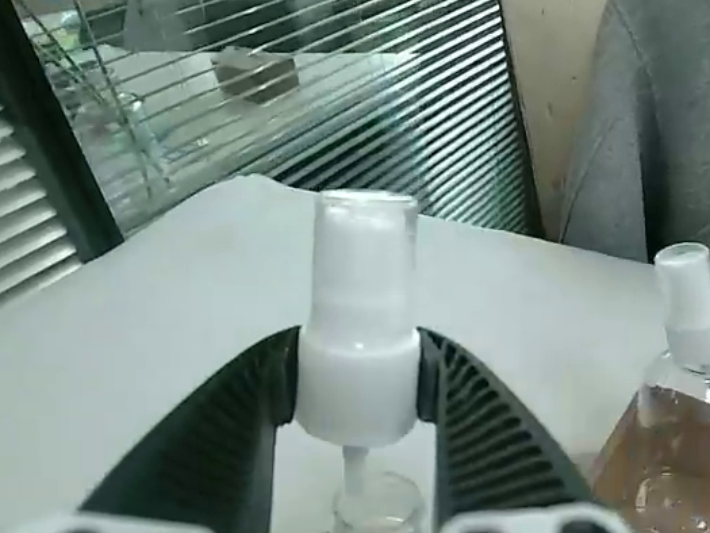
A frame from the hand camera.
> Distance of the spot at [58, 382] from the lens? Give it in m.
Depth: 0.490 meters.
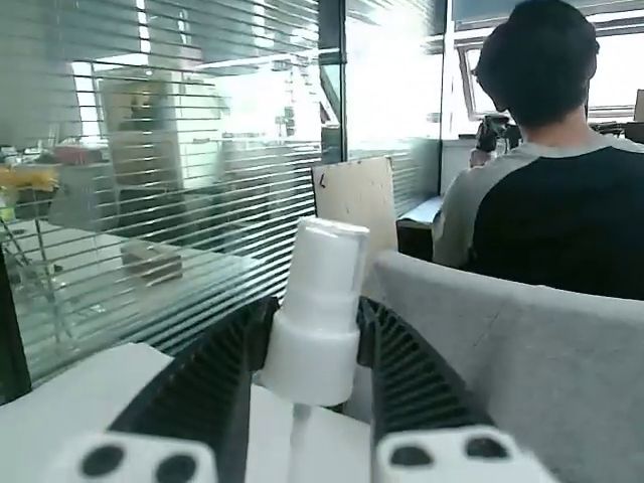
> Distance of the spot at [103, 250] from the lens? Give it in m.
Depth: 0.785 meters.
